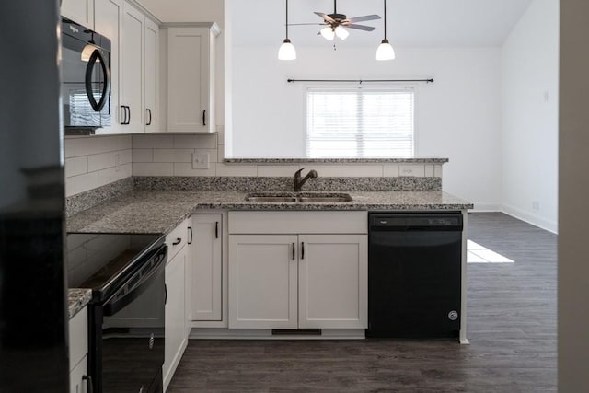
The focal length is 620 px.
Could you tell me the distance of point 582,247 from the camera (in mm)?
1401

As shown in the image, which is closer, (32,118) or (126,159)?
(32,118)

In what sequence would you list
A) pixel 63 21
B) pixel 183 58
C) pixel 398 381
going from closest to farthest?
pixel 63 21 → pixel 398 381 → pixel 183 58

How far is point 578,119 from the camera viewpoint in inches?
55.6

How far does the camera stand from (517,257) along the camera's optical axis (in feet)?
20.2

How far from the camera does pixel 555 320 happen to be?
4.04 metres

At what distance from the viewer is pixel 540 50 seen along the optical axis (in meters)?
7.97

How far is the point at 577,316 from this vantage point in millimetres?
1430

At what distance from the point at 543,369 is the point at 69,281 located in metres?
2.53

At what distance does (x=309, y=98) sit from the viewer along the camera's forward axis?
945 centimetres

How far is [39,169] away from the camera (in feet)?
2.05

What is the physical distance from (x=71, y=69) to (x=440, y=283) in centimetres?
236

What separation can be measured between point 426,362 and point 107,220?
1.83 metres

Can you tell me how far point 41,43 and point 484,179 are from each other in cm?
944

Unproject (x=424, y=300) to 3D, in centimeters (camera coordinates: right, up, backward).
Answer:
(76, -60, -362)

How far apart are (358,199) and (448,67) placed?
6284mm

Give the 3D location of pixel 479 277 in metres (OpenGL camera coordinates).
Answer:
(1.58, -0.69, -5.30)

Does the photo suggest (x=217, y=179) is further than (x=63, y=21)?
Yes

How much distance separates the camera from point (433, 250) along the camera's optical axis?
3.57 metres

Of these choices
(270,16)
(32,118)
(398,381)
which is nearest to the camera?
(32,118)

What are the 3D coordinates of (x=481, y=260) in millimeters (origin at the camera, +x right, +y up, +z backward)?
(1795, -618, -5969)

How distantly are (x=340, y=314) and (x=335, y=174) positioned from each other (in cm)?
100
